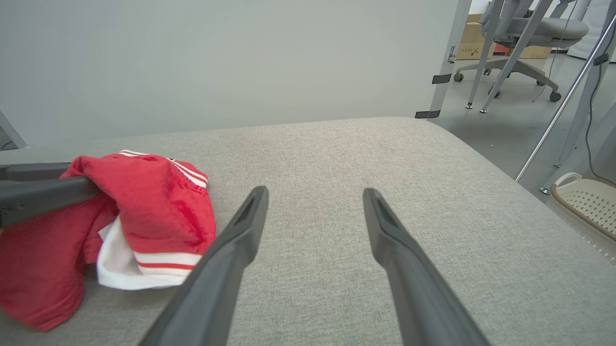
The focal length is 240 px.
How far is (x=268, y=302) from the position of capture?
176mm

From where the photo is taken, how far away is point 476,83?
1479mm

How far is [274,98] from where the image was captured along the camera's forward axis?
0.60 meters

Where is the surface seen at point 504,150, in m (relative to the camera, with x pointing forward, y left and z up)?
(1.148, -0.964, 0.112)

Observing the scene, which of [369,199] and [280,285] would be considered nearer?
[369,199]

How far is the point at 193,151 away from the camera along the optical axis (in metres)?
0.35

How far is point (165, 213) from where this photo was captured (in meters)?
0.17

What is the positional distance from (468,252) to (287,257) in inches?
6.25

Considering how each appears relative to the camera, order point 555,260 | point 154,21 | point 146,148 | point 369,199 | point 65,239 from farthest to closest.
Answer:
point 154,21 → point 146,148 → point 555,260 → point 65,239 → point 369,199

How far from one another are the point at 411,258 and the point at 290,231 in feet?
0.54

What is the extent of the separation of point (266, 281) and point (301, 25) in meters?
0.52

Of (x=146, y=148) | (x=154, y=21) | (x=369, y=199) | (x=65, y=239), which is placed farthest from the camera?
(x=154, y=21)

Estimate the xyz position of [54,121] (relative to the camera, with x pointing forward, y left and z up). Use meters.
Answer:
(0.620, 0.698, 0.143)

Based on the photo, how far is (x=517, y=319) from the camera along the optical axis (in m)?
0.16

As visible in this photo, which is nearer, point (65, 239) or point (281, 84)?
point (65, 239)

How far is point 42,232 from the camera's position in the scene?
148mm

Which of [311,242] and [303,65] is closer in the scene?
[311,242]

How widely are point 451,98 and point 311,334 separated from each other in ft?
6.41

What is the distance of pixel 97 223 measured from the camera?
6.90 inches

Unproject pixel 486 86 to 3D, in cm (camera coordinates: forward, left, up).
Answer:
(183.3, -140.1, 68.4)

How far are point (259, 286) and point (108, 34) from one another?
65.1 centimetres

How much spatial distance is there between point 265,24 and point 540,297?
0.60 metres

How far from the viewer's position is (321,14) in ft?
1.63
